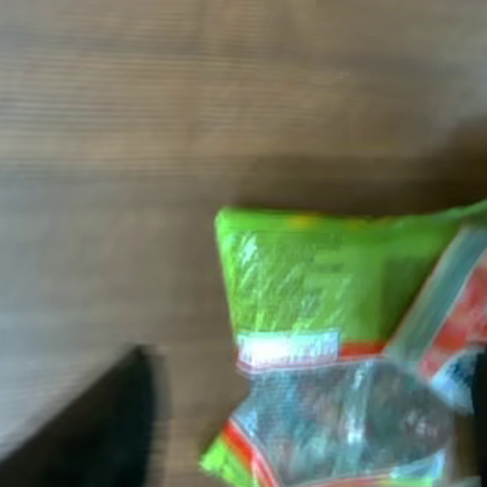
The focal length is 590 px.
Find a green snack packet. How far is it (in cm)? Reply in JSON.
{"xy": [325, 272], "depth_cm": 26.0}
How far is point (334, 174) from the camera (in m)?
0.283
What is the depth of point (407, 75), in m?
0.284
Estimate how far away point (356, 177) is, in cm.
28.7
